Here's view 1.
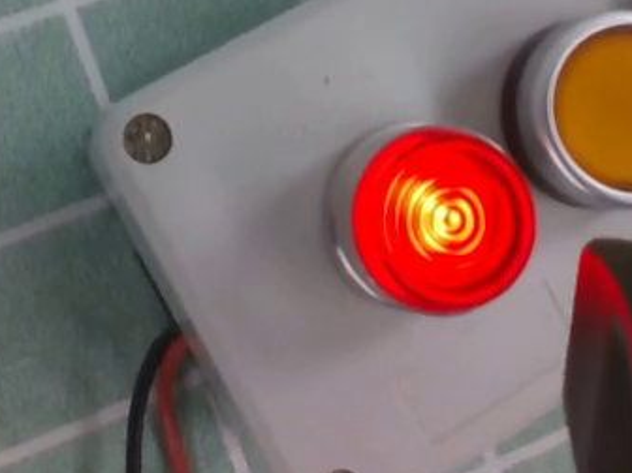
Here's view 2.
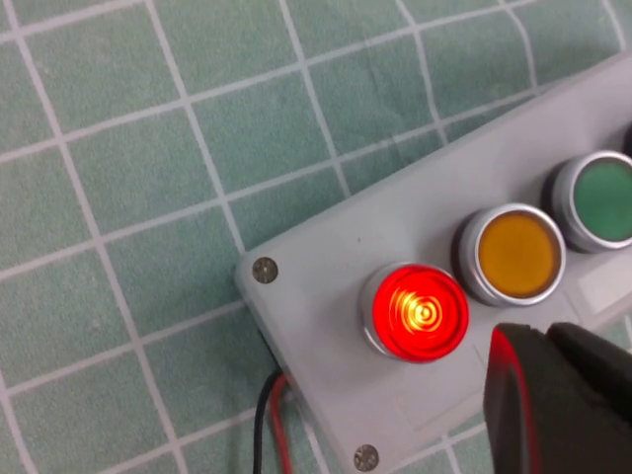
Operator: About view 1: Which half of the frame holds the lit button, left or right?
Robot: Right
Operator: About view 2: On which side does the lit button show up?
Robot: Right
